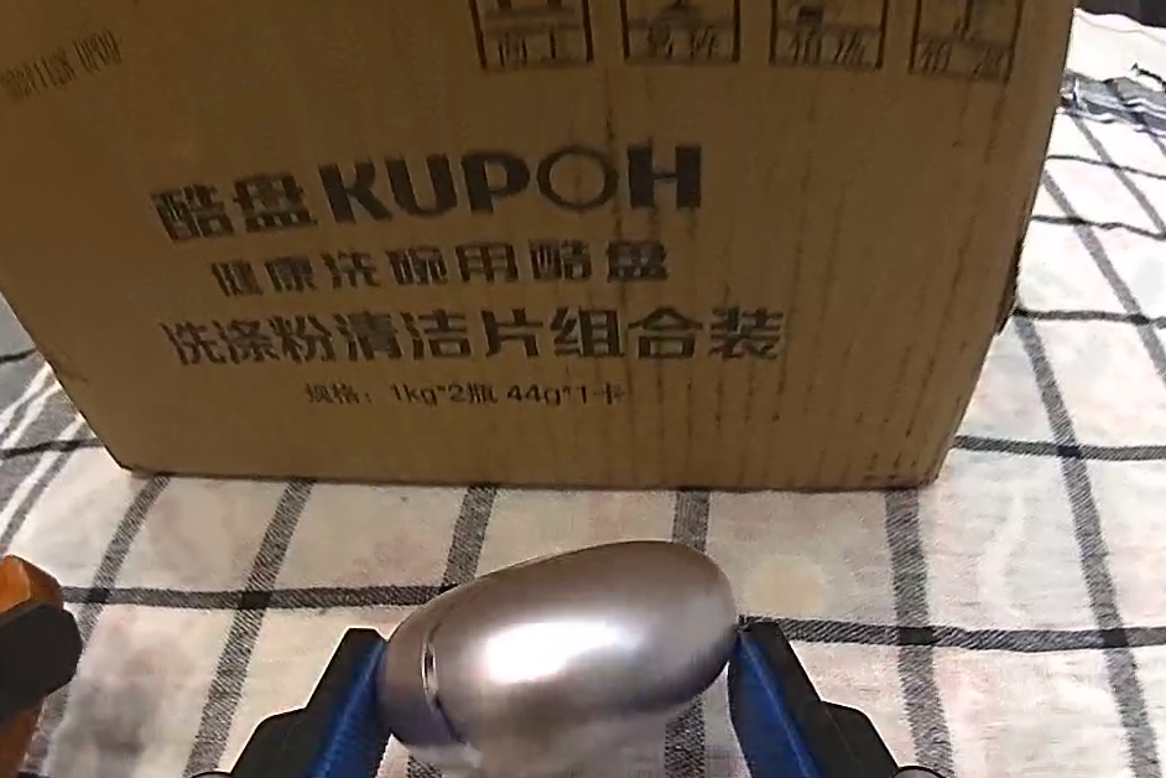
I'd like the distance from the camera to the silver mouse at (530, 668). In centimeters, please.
10.1
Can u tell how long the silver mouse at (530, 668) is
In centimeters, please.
5.6
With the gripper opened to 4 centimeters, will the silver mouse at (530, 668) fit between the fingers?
Yep.
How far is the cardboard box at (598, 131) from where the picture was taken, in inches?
4.3
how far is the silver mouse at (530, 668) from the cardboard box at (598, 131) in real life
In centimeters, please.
8.0
